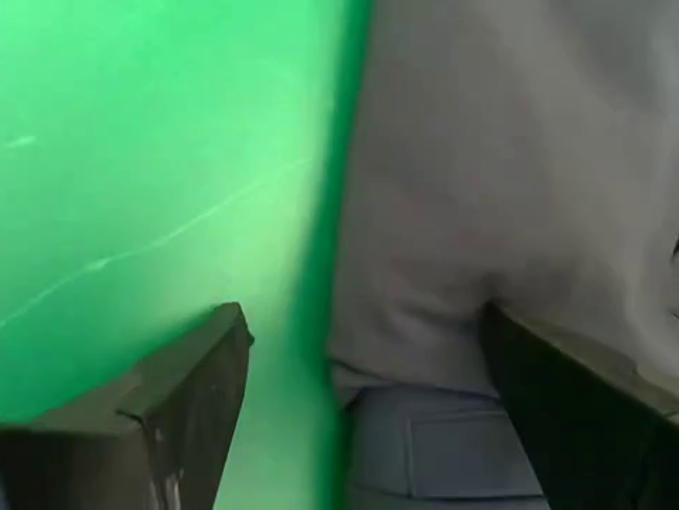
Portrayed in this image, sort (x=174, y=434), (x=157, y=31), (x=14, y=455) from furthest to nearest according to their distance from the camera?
(x=157, y=31)
(x=174, y=434)
(x=14, y=455)

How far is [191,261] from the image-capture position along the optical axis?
100 mm

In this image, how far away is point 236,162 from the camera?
107 mm

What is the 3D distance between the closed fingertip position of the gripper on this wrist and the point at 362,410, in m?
0.018

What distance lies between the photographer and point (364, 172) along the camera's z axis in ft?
0.372

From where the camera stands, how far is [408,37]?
0.115 m

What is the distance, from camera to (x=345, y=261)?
0.366ft

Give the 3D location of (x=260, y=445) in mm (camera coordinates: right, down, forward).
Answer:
(-18, 43, 103)

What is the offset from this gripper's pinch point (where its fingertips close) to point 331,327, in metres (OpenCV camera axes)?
(-0.008, -0.001, 0.001)

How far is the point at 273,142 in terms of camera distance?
0.365ft

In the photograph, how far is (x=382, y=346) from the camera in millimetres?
108

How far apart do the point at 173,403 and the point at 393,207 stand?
0.068 meters

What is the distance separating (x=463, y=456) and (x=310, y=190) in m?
0.072

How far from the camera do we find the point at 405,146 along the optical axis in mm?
113

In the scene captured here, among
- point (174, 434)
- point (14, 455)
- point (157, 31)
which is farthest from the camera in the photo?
point (157, 31)

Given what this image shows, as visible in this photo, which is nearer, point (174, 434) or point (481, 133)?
point (174, 434)

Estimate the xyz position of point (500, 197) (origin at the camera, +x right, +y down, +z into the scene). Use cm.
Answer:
(3.9, -1.4, 11.2)

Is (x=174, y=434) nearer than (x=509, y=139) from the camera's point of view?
Yes

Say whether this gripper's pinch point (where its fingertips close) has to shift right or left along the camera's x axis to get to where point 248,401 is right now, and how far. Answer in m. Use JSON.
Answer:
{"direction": "left", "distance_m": 0.027}

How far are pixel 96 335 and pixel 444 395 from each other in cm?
7.7

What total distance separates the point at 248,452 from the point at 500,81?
0.107 meters

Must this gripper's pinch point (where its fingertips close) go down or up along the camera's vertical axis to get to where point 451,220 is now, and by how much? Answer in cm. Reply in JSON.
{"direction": "up", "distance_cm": 2.7}

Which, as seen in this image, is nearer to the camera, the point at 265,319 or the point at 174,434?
the point at 174,434

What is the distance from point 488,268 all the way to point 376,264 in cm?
2.7

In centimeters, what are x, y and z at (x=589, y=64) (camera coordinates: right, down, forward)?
(7.0, -5.4, 13.1)

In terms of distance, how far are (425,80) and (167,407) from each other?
0.093 meters

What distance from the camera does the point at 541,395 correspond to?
0.277 ft
